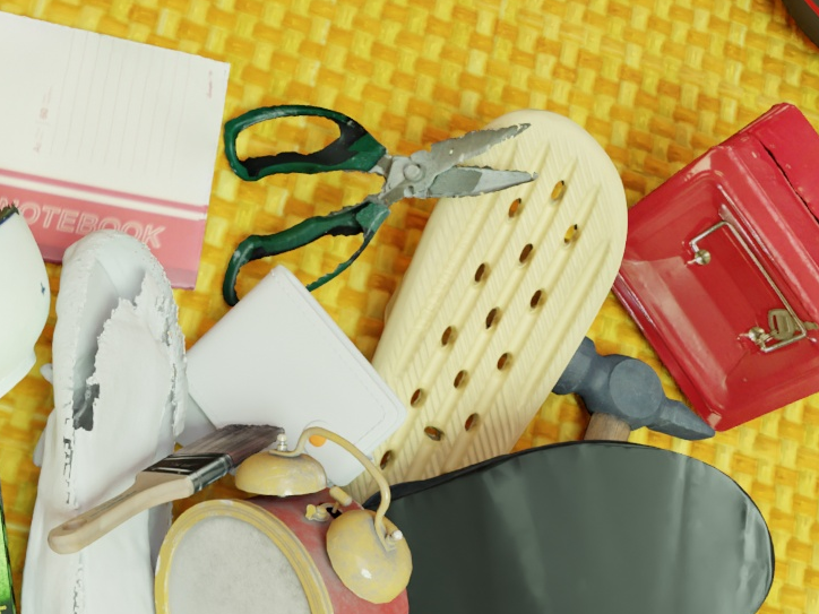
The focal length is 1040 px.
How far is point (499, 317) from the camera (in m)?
0.58
